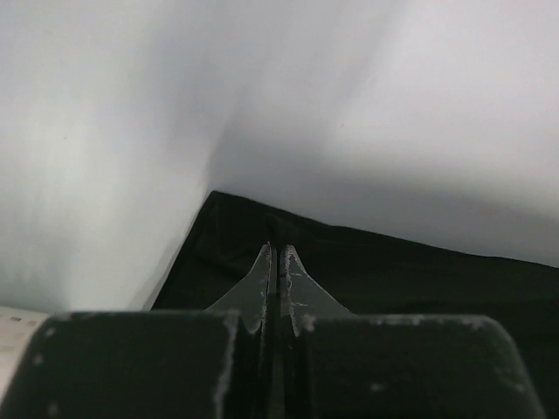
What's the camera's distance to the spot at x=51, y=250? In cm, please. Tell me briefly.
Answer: The spot at x=51, y=250 is at a depth of 21.3 centimetres.
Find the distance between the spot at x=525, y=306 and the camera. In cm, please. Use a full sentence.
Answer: Measured from the camera, the spot at x=525, y=306 is 26.8 centimetres away.
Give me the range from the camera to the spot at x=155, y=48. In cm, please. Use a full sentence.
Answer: The distance from the camera to the spot at x=155, y=48 comes out to 17.4 centimetres.
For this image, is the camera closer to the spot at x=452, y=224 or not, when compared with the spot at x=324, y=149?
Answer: Nope.
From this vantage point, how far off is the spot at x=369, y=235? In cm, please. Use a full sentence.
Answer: The spot at x=369, y=235 appears at a camera distance of 23.4 centimetres.
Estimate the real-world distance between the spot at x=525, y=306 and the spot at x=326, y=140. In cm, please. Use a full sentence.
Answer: Going straight from the spot at x=525, y=306 to the spot at x=326, y=140 covers 21.4 centimetres.
